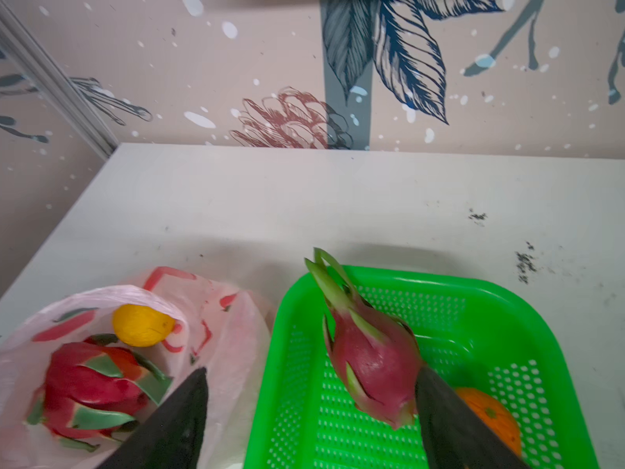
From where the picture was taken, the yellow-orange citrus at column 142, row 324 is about 33 cm away.
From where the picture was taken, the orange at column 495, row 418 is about 24 cm away.
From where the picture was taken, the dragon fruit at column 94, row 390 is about 28 cm away.
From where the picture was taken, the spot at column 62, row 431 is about 27 cm away.
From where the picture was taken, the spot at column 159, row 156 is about 60 cm away.
